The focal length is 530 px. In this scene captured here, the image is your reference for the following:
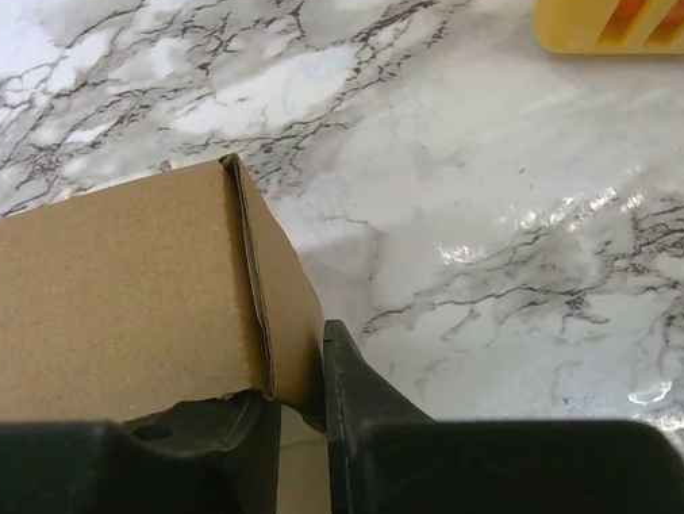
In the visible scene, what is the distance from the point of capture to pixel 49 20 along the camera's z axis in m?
0.223

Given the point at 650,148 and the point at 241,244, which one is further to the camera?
the point at 650,148

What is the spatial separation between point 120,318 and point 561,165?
15.2cm

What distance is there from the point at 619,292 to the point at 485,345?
4.8cm

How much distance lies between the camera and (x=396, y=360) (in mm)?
187

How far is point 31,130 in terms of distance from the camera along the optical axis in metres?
0.218

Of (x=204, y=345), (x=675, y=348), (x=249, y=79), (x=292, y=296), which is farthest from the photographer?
(x=249, y=79)

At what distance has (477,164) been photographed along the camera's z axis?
19.1 cm

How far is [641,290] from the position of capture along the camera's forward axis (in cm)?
17.8

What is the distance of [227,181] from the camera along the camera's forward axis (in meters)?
0.118

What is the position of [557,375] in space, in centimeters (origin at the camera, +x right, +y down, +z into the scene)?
(7.2, 4.0, 17.9)

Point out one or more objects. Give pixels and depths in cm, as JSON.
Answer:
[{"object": "box", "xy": [68, 305], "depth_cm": 11.0}]

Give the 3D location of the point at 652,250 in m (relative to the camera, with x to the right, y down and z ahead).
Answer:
(0.104, -0.002, 0.179)

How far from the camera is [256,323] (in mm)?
109

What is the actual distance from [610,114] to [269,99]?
123 mm

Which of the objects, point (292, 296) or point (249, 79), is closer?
point (292, 296)

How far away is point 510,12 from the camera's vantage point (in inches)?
7.69

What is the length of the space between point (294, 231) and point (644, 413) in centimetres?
13.3
